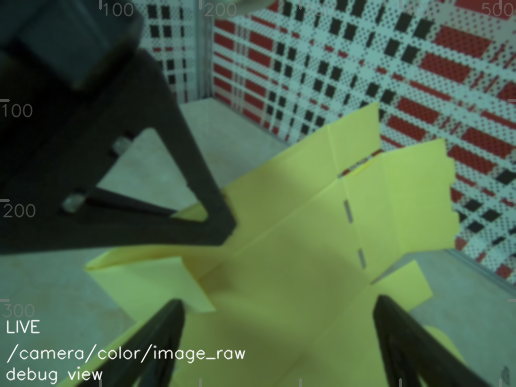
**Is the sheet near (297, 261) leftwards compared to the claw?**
No.

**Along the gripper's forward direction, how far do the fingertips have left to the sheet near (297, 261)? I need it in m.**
0.049

